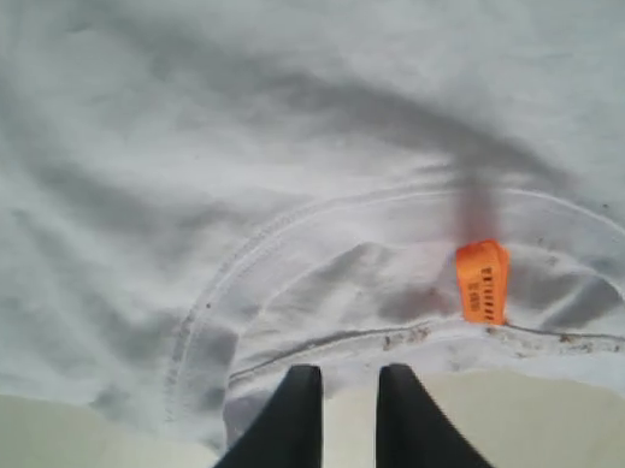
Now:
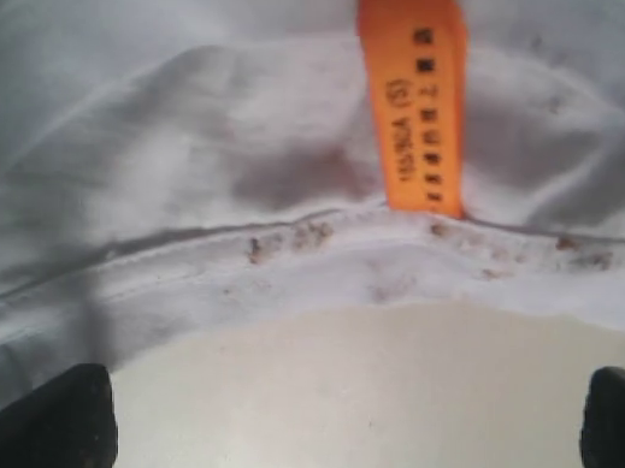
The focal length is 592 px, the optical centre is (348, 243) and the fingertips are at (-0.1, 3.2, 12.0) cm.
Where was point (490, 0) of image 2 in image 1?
[515, 223]
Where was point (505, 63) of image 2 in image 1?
[523, 249]
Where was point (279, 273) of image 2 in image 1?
[398, 355]
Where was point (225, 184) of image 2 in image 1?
[374, 309]
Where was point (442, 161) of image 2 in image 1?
[494, 305]
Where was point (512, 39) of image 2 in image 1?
[527, 239]
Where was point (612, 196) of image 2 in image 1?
[589, 311]
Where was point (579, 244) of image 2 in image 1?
[572, 339]
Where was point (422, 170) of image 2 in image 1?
[483, 307]
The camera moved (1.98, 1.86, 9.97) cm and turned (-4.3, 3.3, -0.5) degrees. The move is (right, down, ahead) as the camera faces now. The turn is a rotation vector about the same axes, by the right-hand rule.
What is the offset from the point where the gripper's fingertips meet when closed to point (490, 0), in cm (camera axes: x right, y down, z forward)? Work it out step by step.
In image 1: (515, 223)
Lens distortion: small
Corrected for the turn = (515, 223) rotated by (4.3, -3.3, 0.5) degrees = (480, 180)
Shift in y = 180 − 0 = 180 px
Pixels from centre = 180 − 243 = -63 px
Depth = (focal length × move down − pixels from centre × move ahead) ÷ shift = (592 × 1.86 − (-63) × 9.97) ÷ 180 = (1101.12 − (-628.11)) ÷ 180 = 1729.23 ÷ 180 = 9.6 cm
Right of the camera = (x − centre x) × depth ÷ focal length = (490 − 348) × 9.6 ÷ 592 = 2.3 cm
Down from the camera = (y − centre y) × depth ÷ focal length = (0 − 243) × 9.6 ÷ 592 = -3.9 cm
From the fingertips = (right, down, depth) − fingertips = (2.3, -3.9, 9.6) − (-0.1, 3.2, 12.0) = (2.4, -7.1, -2.4) cm
Would closing now pinch that exact spot? no
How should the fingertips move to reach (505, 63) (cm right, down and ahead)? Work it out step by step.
In image 1: (523, 249)
Lens distortion: small
Corrected for the turn = (523, 249) rotated by (4.3, -3.3, 0.5) degrees = (487, 206)
Shift in y = 206 − 63 = 143 px
Pixels from centre = 206 − 243 = -37 px
Depth = (focal length × move down − pixels from centre × move ahead) ÷ shift = (592 × 1.86 − (-37) × 9.97) ÷ 143 = (1101.12 − (-368.89)) ÷ 143 = 1470.01 ÷ 143 = 10.3 cm
Right of the camera = (x − centre x) × depth ÷ focal length = (505 − 348) × 10.3 ÷ 592 = 2.7 cm
Down from the camera = (y − centre y) × depth ÷ focal length = (63 − 243) × 10.3 ÷ 592 = -3.1 cm
From the fingertips = (right, down, depth) − fingertips = (2.7, -3.1, 10.3) − (-0.1, 3.2, 12.0) = (2.8, -6.3, -1.7) cm
Would closing now pinch that exact spot? no
